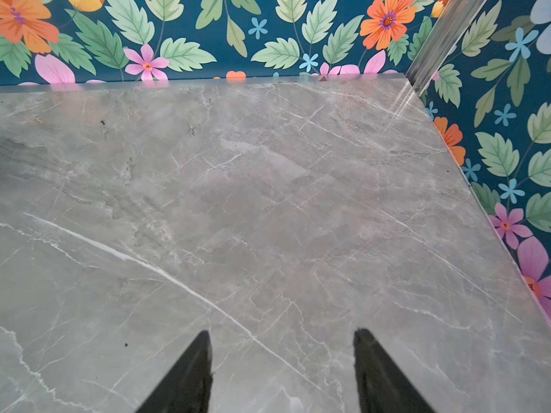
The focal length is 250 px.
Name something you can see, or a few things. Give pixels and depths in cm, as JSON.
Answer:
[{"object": "grey worktop", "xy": [256, 176], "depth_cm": 32.7}]

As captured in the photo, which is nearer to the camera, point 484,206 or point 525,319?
point 525,319

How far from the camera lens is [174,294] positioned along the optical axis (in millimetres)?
256

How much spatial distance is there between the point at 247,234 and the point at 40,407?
21.7 cm

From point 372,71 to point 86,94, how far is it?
1.503ft

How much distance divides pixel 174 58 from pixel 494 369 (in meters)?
0.53

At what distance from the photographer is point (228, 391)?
228mm

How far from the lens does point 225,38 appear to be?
1.182ft

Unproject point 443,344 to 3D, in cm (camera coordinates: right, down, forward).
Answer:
(17.4, 13.4, 26.4)

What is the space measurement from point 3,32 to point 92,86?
0.322 ft

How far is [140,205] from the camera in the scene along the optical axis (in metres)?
0.29

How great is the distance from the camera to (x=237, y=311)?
0.26 m

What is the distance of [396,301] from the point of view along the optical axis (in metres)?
0.28

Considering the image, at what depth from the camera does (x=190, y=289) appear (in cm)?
26.0

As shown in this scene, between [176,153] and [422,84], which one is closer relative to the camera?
[176,153]

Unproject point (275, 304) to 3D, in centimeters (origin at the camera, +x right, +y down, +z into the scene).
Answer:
(0.1, 9.4, 26.3)

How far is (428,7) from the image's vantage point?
374 mm

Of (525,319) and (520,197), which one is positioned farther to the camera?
(520,197)
